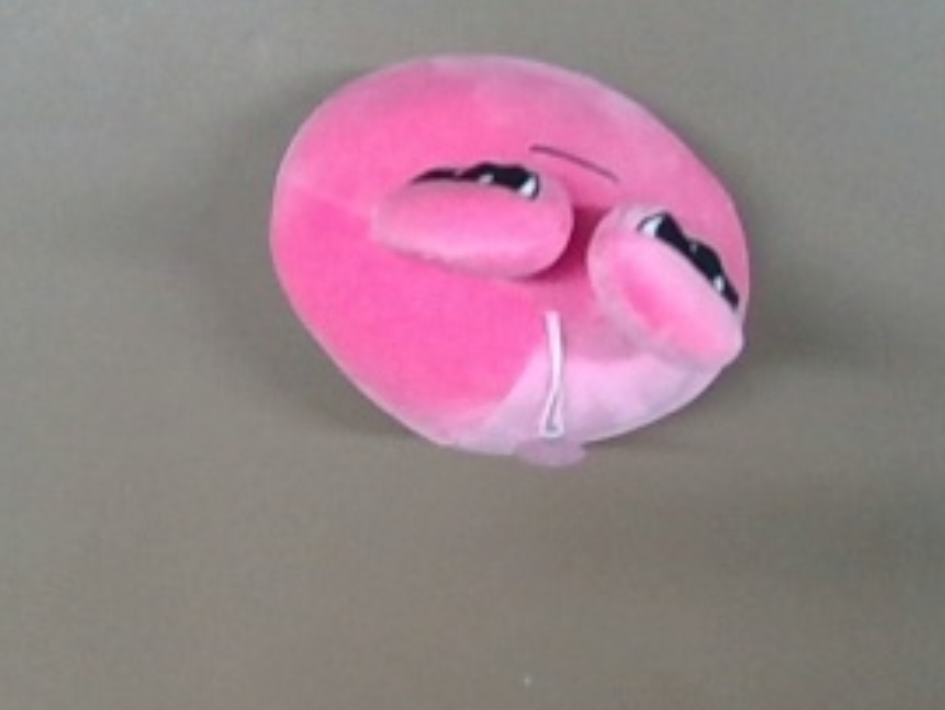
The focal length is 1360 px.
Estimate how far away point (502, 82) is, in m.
0.488
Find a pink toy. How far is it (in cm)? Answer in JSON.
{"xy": [509, 253], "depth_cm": 40.8}
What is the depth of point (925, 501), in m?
0.602
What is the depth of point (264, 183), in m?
0.594
